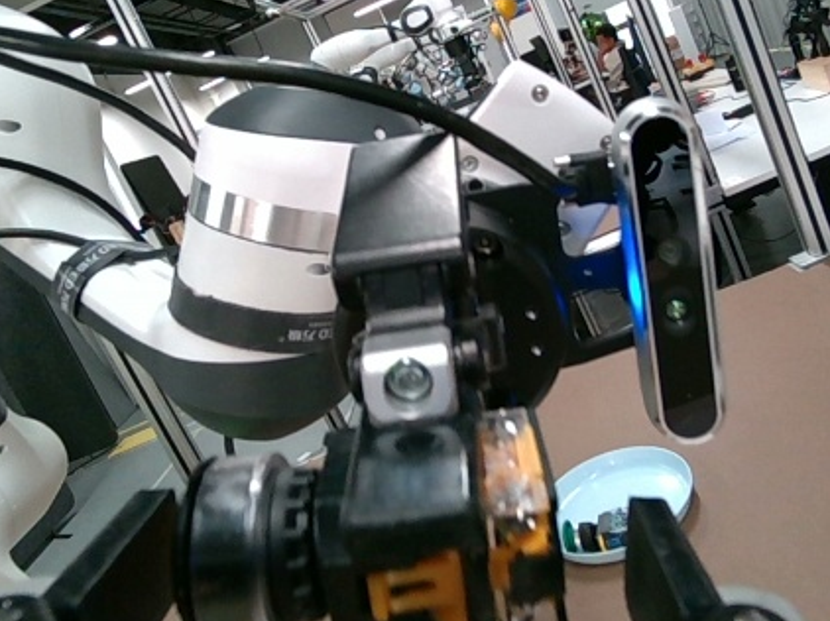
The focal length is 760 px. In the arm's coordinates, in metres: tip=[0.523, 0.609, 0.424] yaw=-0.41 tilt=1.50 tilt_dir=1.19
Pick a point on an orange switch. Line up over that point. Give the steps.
Orange switch: pixel (447, 594)
Where the gripper would land: (409, 512)
Error right in the image ≈ 0.007 m
Error up in the image ≈ -0.026 m
Image right, in the arm's axes = (cos(yaw), sin(yaw)) = (cos(-0.41), sin(-0.41)) = (0.917, -0.399)
Image up, in the arm's axes = (-sin(yaw), cos(yaw)) = (0.399, 0.917)
Move = error right × image right + error up × image up = 0.007 × (0.917, -0.399) + (-0.026) × (0.399, 0.917) = (-0.004, -0.027) m
Goal = tip + move = (0.523, 0.609) + (-0.004, -0.027) = (0.519, 0.582) m
Length of the move = √((-0.004)² + (-0.027)²) = 0.027 m
Lined up before moving (within 0.02 m)? 0.027 ≥ 0.02, so no
